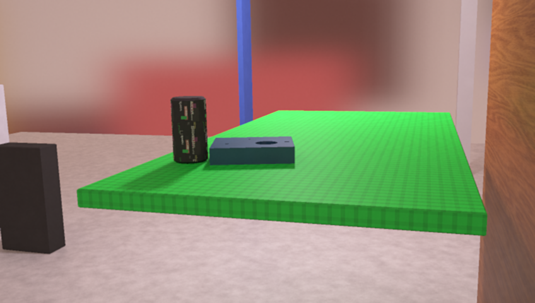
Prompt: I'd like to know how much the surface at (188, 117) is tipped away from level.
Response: 90°

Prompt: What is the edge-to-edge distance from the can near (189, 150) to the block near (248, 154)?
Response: 7 mm

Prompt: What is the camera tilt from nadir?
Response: 80°

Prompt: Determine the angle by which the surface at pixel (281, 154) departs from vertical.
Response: 0°

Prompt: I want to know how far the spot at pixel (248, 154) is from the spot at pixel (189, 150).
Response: 109 mm

